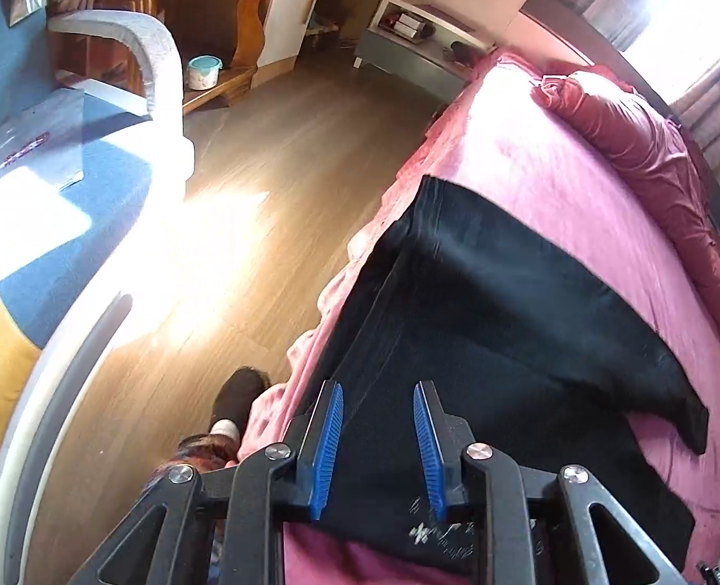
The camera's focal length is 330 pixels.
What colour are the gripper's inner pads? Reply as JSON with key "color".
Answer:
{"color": "blue"}
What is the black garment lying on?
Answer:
The black garment is lying on the bed.
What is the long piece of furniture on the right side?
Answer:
A bed
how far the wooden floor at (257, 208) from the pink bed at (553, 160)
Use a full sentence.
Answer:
The straight-line distance between the wooden floor at (257, 208) and the pink bed at (553, 160) is 74.2 cm.
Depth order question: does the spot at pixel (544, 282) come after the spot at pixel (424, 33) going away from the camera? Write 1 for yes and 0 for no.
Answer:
0
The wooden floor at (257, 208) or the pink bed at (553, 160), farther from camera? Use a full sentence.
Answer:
Ranking the wooden floor at (257, 208) and the pink bed at (553, 160) by depth, the farther comes out as the wooden floor.
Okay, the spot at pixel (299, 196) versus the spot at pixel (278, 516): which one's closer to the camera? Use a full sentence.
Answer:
Of the spot at pixel (299, 196) and the spot at pixel (278, 516), nearest the camera position is the spot at pixel (278, 516).
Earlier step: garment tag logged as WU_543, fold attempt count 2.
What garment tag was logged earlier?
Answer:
The garment tag logged earlier was WU_543.
